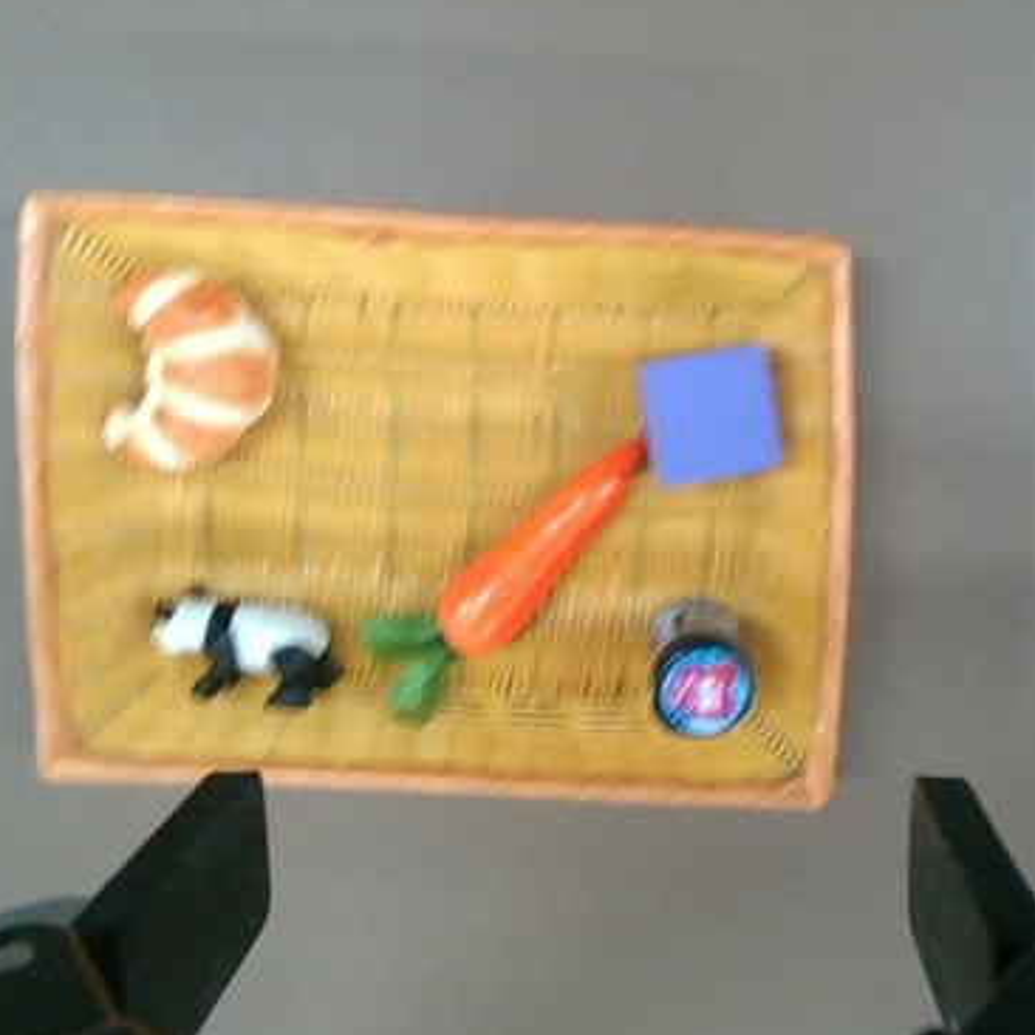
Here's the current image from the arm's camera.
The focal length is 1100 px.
With y pointing up, when moving the mouse from the croissant toy to the orange toy carrot, is the vertical offset negative or positive?
[1] negative
[2] positive
[1]
Sweeping a ruler's edge bottom-to-top across the picture, which object does it meet first, the orange toy carrot or the croissant toy?
[1] the croissant toy
[2] the orange toy carrot
[2]
Should a rope on the croissant toy be pulled leftwards to centre it in the frame?
[1] no
[2] yes
[1]
To push the croissant toy out of the shot without it ever being centred, should the camera turn left or right?
[1] left
[2] right
[2]
